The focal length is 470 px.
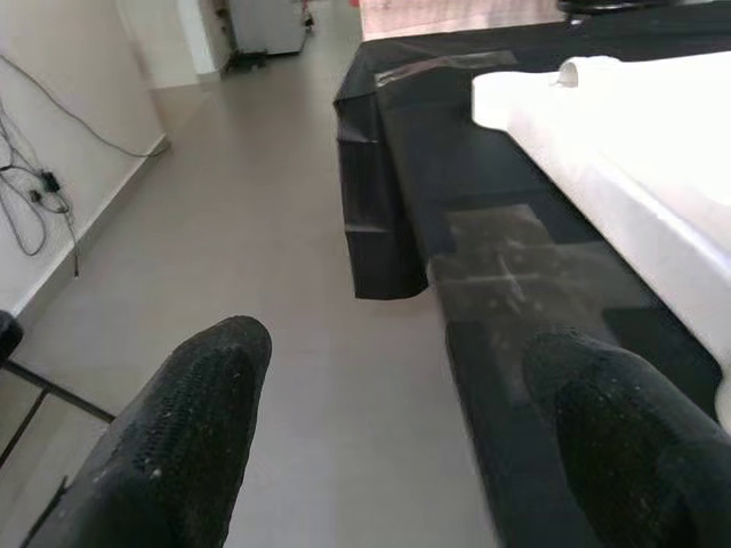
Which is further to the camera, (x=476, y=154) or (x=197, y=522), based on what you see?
(x=476, y=154)

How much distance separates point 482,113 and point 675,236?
0.230 metres

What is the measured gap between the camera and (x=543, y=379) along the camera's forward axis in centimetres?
8.8

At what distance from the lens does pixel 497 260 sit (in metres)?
0.261

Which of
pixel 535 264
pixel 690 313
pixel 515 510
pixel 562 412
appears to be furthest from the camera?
pixel 535 264

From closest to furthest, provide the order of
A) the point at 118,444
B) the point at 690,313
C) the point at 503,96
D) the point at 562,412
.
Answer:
the point at 118,444 → the point at 562,412 → the point at 690,313 → the point at 503,96

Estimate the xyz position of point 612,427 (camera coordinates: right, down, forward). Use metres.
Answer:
(0.038, 0.023, 0.070)

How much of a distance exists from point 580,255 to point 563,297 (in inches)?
1.54

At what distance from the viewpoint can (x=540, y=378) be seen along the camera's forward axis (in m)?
0.089

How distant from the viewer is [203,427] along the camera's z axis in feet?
0.219

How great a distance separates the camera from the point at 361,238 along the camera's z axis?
87.3 centimetres

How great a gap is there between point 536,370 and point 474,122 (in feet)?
1.238

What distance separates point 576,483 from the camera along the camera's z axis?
0.078 m

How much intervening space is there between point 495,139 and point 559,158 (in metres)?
0.099

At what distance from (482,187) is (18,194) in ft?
4.612

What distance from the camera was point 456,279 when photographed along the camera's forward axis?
252mm

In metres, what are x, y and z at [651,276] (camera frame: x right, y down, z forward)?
(0.138, -0.001, 0.220)

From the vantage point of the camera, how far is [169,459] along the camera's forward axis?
60mm

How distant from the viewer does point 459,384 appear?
0.652 ft

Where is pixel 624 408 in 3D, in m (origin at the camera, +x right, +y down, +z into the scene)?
(0.040, 0.020, 0.070)

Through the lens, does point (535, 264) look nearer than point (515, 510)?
No

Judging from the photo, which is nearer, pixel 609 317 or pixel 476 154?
pixel 609 317
